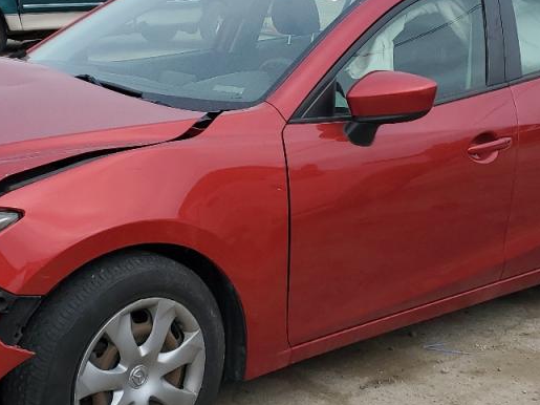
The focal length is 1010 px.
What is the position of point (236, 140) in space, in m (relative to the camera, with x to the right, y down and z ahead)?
(-0.11, -0.20, 3.18)

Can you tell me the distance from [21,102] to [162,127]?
455 mm

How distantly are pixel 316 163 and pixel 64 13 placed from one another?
11.3 meters

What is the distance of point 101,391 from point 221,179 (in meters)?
0.72

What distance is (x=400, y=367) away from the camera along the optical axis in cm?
407

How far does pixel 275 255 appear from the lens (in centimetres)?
325

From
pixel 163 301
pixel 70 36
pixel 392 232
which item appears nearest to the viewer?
pixel 163 301

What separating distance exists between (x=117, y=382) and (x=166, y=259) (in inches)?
14.8

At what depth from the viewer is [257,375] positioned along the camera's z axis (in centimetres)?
338

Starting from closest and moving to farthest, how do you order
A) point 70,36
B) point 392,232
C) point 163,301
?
point 163,301 → point 392,232 → point 70,36

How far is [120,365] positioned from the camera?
293 cm

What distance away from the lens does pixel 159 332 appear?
2986mm

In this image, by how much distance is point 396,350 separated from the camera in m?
4.24

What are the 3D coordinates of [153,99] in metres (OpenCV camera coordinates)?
(-0.40, -0.36, 3.45)

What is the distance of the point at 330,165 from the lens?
3.37 m

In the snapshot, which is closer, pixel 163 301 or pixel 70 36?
pixel 163 301

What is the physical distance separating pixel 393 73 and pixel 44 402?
152cm

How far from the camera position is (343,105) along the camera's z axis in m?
3.48

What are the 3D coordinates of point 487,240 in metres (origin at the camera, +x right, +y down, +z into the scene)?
(0.85, 0.15, 4.02)

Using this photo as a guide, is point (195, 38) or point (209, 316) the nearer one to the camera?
point (209, 316)

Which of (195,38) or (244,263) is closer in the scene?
(244,263)

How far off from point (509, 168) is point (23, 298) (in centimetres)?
208

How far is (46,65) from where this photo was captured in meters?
3.89
